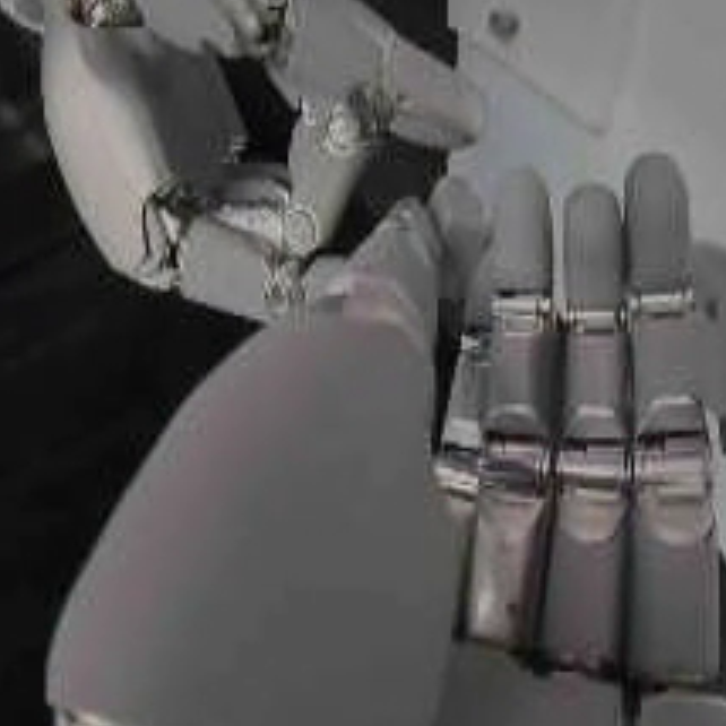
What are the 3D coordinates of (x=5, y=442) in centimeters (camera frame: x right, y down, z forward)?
(-81.1, 14.2, 86.8)

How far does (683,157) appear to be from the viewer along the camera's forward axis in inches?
6.91

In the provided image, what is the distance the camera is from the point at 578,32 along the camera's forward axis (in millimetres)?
200

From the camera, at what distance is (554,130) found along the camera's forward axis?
250 millimetres

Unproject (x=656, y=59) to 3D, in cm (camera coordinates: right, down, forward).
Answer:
(13.3, -11.2, 16.9)

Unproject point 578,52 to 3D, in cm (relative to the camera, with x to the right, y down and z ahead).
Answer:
(11.1, -13.0, 20.6)

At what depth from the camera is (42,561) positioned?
0.709 m

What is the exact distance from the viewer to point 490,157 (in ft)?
1.050

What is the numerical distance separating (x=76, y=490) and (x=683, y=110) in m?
0.978

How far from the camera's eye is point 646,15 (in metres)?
0.166

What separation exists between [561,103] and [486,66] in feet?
0.262

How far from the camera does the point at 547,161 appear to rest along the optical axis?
0.864ft

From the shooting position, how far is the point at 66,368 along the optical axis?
978 mm

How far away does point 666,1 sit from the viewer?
0.154 meters

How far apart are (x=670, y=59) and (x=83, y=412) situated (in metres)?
1.062
